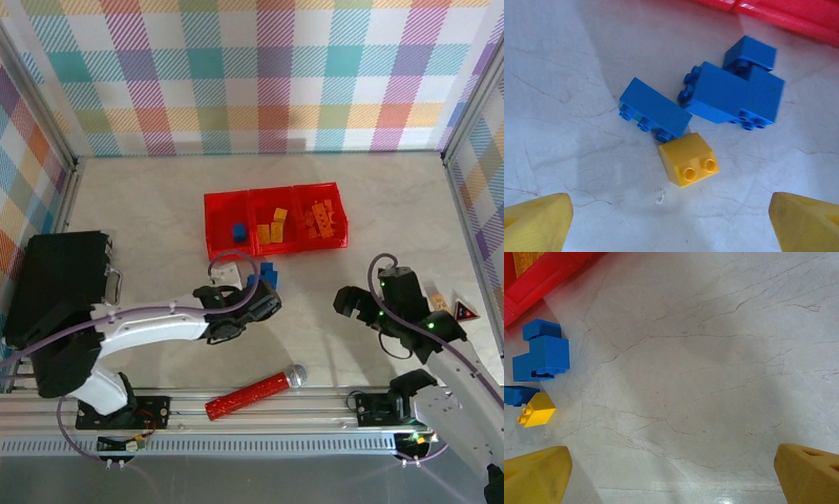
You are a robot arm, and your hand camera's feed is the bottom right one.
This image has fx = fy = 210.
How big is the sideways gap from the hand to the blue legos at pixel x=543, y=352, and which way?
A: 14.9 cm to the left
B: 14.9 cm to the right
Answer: A
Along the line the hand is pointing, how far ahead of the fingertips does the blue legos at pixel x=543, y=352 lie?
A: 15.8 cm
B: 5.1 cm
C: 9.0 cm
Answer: A
